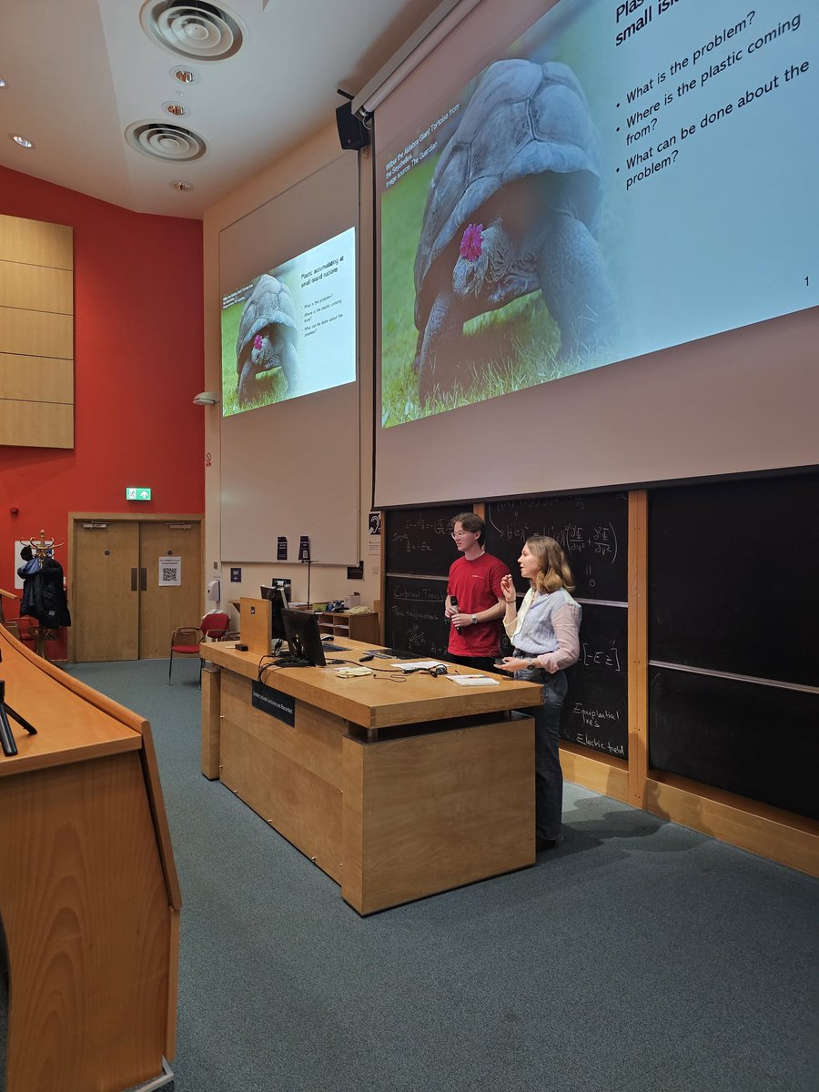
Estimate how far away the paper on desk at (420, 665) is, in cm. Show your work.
Edge pixels: (392, 667), (447, 667)
Physical size ≈ 26.6 cm
Apparent size = 447 - 392 = 55 px
Focal length ≈ 670 px
Depth = focal length × physical size / apparent size = 670 × 26.6 / 55 = 324.0 cm
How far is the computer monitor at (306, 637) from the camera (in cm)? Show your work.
Edge pixels: (299, 610), (310, 665)
Physical size ≈ 27.5 cm
Apparent size = √((310 - 299)² + (665 - 610)²) = 56 px
Depth = focal length × physical size / apparent size = 670 × 27.5 / 56 = 329.0 cm
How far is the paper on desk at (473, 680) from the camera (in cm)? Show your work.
Edge pixels: (450, 680), (496, 681)
Physical size ≈ 19.6 cm
Apparent size = √((496 - 450)² + (681 - 680)²) = 46 px
Depth = focal length × physical size / apparent size = 670 × 19.6 / 46 = 285.5 cm
